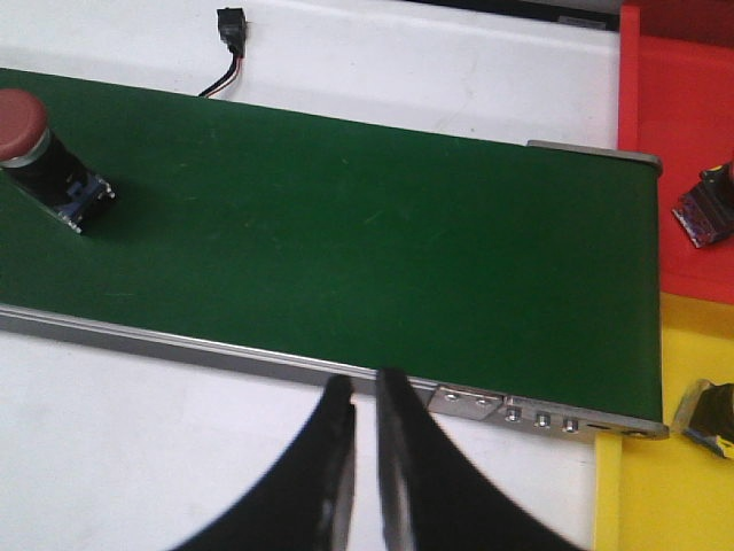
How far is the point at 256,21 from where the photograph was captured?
466mm

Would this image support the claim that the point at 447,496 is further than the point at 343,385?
No

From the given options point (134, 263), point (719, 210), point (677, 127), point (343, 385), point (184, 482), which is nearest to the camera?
point (343, 385)

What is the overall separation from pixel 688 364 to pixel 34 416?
400mm

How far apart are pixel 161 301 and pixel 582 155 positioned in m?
0.25

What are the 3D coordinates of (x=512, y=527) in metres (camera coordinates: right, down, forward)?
(0.017, 0.030, 0.064)

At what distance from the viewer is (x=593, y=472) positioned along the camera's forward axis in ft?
1.08

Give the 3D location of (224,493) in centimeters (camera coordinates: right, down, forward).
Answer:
(-7.9, 13.2, 32.5)

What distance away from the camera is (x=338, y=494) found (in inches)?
3.14

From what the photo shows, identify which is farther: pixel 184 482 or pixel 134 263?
pixel 184 482

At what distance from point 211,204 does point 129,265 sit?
0.180 feet

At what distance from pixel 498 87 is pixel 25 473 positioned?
0.41 m

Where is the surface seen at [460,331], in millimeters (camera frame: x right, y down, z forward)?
(51, 36, 293)

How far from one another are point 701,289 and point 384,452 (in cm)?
30.8

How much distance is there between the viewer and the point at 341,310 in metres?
0.30

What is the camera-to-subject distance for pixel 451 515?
6.6cm

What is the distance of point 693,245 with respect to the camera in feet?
1.27

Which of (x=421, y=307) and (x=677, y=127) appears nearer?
(x=421, y=307)

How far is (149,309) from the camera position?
296mm

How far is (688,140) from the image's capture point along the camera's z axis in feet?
1.38

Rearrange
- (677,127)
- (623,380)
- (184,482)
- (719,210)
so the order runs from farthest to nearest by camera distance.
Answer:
1. (677,127)
2. (719,210)
3. (184,482)
4. (623,380)

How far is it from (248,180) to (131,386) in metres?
0.15

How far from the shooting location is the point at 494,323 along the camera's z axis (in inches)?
11.59
